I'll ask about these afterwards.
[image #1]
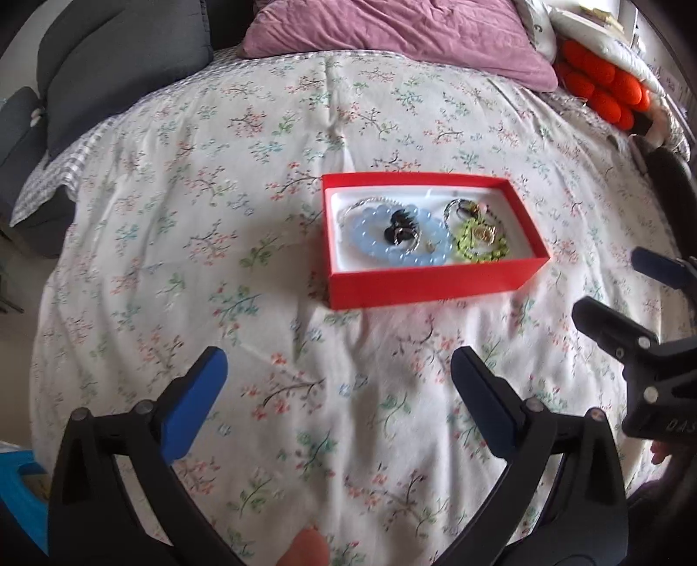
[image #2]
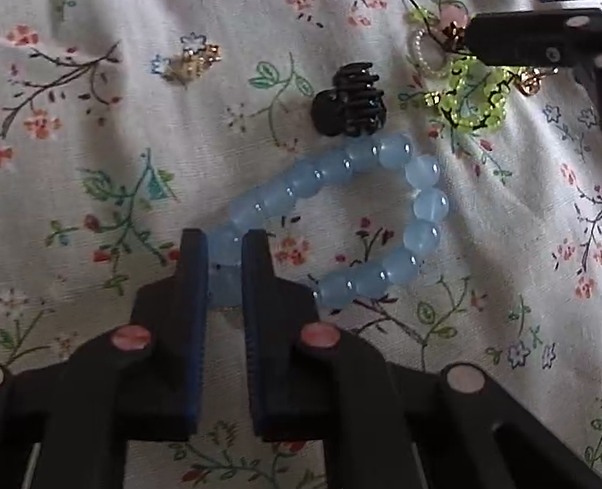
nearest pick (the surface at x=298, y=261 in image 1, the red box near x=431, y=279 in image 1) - the red box near x=431, y=279 in image 1
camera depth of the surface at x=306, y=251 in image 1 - 0.23 metres
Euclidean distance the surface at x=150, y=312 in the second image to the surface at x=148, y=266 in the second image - 0.05 metres
